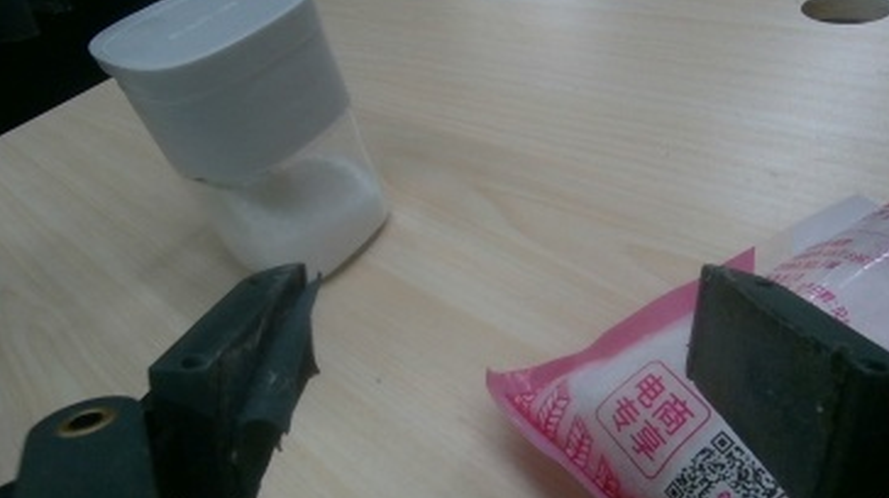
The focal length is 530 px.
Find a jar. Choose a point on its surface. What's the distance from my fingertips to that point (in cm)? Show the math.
Where the fingertips would meet: at (493, 287), depth ~ 11.2 cm
Jar: at (252, 120), depth ~ 19.5 cm
Forward = object depth - fingertip depth = 19.5 - 11.2 = 8.3 cm
Right of the fingertips ~ -8.2 cm
Down from the fingertips ~ -5.7 cm
Total distance = sqrt(forward**2 + right**2 + down**2) = sqrt(8.3**2 + (-8.2)**2 + (-5.7)**2) = 13.0 cm
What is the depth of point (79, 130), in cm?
43.9
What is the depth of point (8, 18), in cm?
17.0
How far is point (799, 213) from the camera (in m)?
0.230
